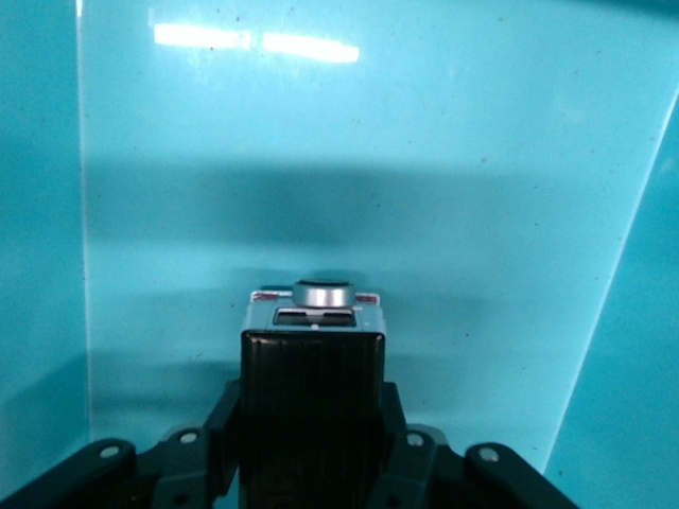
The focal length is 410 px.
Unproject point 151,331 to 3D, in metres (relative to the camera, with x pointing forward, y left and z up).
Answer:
(0.163, 0.076, -0.030)

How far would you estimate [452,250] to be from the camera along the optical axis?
0.168 meters

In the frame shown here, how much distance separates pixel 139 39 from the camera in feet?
0.434

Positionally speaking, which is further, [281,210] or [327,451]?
[281,210]

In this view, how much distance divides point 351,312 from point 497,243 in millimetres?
71

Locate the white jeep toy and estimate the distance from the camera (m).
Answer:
(313, 319), 0.135 m

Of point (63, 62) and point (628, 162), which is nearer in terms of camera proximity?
point (63, 62)

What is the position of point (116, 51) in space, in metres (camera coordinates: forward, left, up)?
(0.133, 0.074, 0.067)

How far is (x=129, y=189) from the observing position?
0.146m

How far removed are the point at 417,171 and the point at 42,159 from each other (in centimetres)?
12.4

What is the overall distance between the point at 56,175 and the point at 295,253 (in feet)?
0.273

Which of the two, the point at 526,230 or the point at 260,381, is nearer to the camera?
the point at 260,381

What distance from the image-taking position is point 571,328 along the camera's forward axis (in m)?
0.187

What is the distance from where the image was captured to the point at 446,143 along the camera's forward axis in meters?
0.155

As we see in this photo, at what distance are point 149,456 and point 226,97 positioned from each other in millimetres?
116

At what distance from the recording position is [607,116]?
158 millimetres

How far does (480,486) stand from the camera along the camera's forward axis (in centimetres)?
10.1

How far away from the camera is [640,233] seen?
0.170 m
